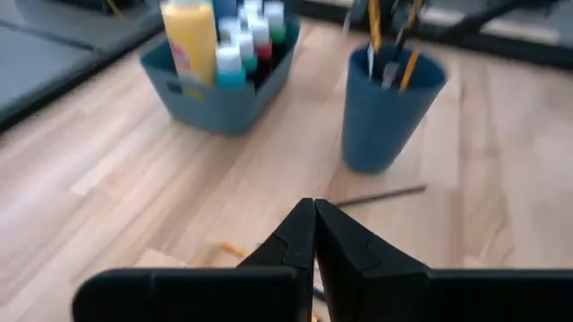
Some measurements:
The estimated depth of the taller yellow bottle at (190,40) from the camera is 0.283 m.
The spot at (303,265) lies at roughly 0.061 m from the camera.
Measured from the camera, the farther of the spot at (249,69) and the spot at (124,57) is the spot at (124,57).
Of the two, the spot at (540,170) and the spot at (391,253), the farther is the spot at (540,170).
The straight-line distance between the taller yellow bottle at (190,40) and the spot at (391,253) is 0.286 m.
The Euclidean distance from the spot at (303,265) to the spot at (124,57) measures 0.532 m.
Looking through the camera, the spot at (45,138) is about 0.345 m away.
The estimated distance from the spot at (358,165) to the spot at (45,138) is 0.373 m.
